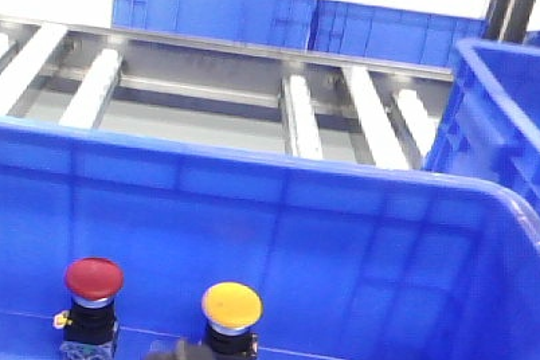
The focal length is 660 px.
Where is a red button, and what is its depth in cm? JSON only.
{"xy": [96, 280], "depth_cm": 41.4}
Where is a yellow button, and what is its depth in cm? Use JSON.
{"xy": [230, 304], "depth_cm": 40.7}
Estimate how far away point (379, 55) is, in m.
1.347
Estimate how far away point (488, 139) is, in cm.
51.4
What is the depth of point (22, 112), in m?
0.800
